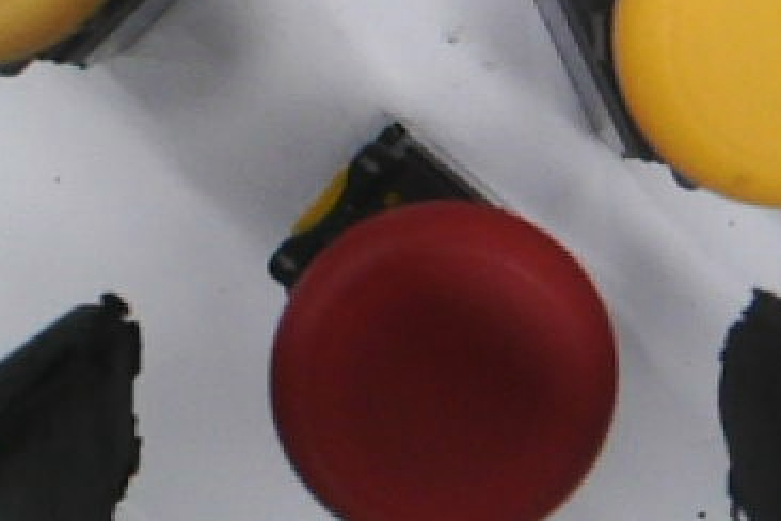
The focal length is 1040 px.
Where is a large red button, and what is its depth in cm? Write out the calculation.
Pixel: (442, 383)
Edge pixels: (272, 375), (615, 375)
Span in pixels = 615 - 272 = 343 px
True span: about 3.8 cm
Distance from the camera = focal length * true span / span in pixels = 1040 * 3.8 / 343 = 11.5 cm
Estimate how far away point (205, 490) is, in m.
0.190
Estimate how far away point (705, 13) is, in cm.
11.1
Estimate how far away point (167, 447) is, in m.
0.189
